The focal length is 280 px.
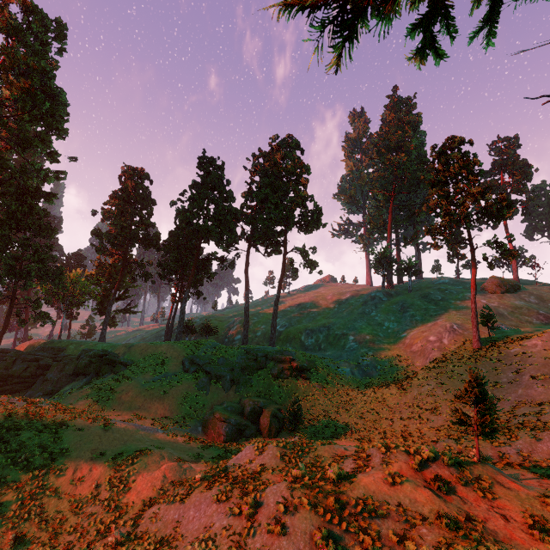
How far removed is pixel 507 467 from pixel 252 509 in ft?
41.9

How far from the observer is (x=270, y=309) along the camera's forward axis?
6194 cm

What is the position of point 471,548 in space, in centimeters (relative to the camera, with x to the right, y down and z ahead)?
(522, 728, 731)

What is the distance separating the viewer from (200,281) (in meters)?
49.9

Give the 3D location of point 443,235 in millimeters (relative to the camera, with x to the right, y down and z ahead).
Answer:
(17904, -4146, 29156)

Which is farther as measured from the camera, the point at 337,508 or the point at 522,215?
the point at 522,215

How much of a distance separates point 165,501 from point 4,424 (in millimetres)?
14616

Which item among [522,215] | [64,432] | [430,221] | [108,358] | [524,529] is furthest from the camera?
[430,221]

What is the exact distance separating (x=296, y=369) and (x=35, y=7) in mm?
60724

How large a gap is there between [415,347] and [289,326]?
21.4m

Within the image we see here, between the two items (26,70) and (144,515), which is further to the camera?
(26,70)

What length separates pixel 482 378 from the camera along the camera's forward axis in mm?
11805

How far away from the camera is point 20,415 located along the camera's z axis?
20172 mm

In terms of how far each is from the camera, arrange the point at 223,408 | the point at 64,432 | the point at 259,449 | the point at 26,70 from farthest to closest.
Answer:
the point at 26,70, the point at 223,408, the point at 64,432, the point at 259,449

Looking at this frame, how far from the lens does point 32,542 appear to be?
1327 cm

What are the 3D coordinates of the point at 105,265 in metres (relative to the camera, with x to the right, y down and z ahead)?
(-35.84, -1.91, 58.06)

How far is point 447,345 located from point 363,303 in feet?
68.5

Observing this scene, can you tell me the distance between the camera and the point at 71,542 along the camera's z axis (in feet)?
42.3

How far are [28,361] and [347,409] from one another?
131 ft

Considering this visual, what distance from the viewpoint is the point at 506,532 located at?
806 cm

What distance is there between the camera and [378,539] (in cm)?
827

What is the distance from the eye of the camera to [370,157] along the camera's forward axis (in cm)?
6694
